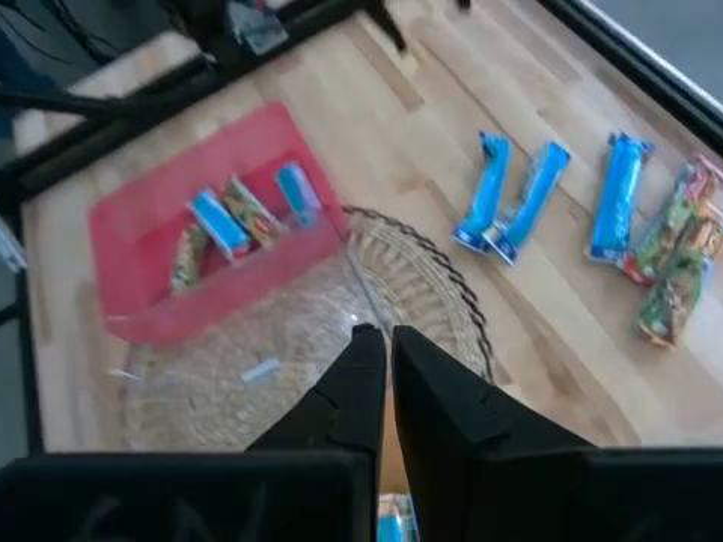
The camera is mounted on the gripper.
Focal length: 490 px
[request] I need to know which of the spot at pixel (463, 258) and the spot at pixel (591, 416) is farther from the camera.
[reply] the spot at pixel (463, 258)
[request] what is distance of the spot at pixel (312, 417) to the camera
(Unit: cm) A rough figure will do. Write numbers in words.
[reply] seven centimetres
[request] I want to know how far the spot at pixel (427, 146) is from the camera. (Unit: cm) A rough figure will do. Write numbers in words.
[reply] fifty-four centimetres
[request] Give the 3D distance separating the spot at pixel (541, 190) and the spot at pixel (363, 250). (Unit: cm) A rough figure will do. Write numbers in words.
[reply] eighteen centimetres
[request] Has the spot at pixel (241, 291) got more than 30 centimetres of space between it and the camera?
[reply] yep
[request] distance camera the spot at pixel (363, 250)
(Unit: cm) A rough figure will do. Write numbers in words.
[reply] fifty centimetres
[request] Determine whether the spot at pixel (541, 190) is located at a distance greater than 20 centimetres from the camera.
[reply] yep
